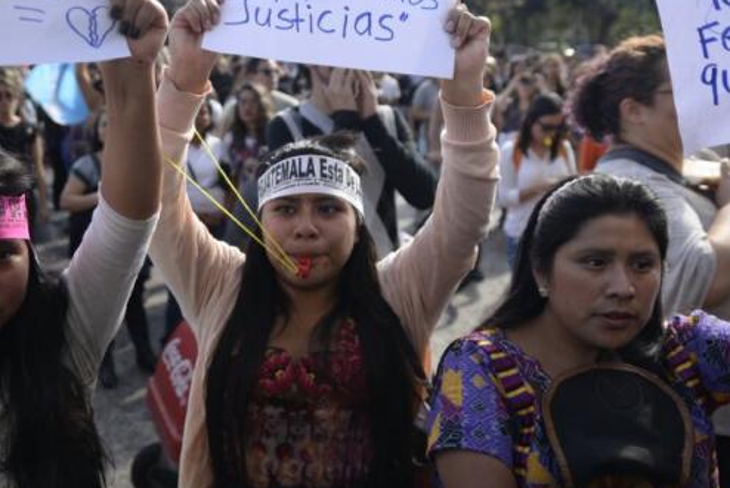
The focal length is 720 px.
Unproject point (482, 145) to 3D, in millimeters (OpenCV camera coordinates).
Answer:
(297, -253, 1864)

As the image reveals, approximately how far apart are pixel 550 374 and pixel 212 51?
3.75 ft

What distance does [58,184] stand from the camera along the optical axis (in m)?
6.73

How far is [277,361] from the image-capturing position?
1726mm

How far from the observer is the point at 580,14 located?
180 ft

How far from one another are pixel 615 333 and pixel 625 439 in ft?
0.74

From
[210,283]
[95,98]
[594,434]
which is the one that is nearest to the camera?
[594,434]

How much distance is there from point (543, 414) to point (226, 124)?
5064mm

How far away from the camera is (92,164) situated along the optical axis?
4543 millimetres

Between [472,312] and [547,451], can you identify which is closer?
[547,451]

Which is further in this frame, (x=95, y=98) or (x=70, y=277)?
(x=95, y=98)

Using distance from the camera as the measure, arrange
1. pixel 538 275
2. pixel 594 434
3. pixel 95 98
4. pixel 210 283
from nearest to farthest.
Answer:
pixel 594 434 < pixel 538 275 < pixel 210 283 < pixel 95 98

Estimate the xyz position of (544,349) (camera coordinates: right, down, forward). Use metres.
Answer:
(0.38, 0.22, 1.55)

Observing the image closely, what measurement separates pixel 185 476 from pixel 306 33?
3.86ft

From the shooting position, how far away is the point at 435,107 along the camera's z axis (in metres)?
8.08

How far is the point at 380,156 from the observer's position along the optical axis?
323 centimetres

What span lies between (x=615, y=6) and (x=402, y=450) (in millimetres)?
51240

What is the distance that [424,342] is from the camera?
197 centimetres

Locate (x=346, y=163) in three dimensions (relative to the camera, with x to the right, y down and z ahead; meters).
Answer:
(-0.05, -0.22, 1.96)

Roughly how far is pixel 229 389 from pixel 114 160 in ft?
2.06

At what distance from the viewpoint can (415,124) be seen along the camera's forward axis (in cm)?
1120

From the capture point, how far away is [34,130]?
6569mm
